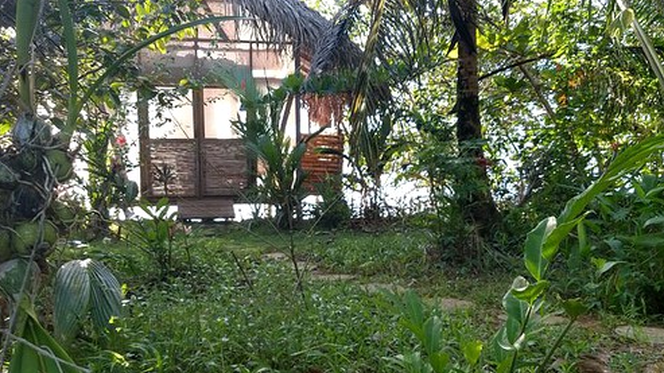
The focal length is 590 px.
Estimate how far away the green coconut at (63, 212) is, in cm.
67.7
